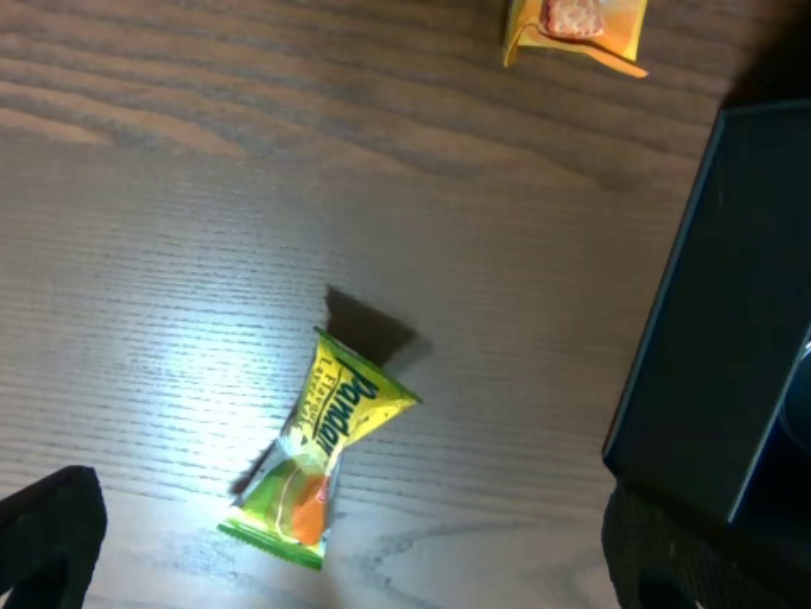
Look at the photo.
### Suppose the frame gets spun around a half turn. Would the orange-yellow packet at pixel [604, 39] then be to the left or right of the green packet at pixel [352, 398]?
left

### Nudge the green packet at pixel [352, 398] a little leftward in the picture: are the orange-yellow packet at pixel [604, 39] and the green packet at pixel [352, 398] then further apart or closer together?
further apart

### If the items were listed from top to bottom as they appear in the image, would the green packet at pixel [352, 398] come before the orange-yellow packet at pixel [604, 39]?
no

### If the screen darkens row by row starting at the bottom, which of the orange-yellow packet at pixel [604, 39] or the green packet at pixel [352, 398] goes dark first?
the green packet

